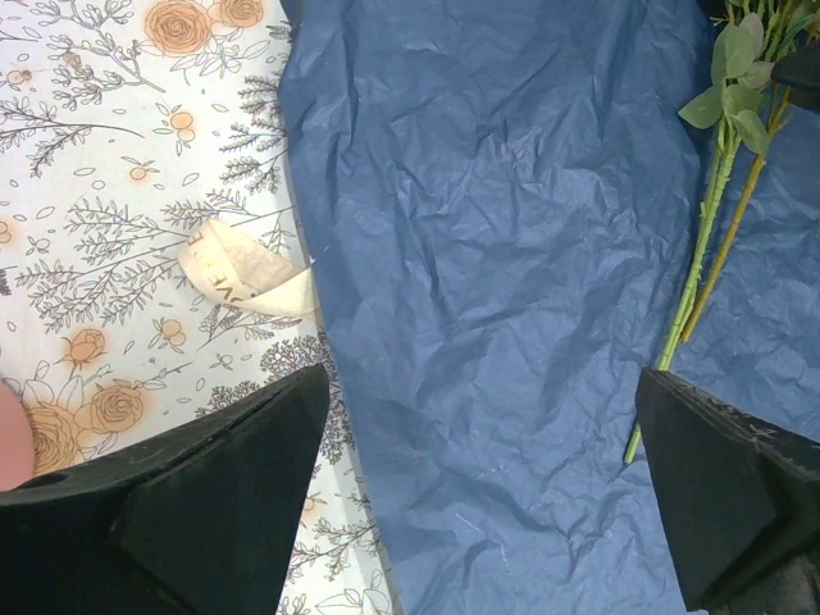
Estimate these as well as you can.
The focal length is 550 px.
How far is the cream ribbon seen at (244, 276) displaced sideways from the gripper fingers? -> 0.145 metres left
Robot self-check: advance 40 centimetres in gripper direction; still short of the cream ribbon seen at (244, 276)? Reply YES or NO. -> NO
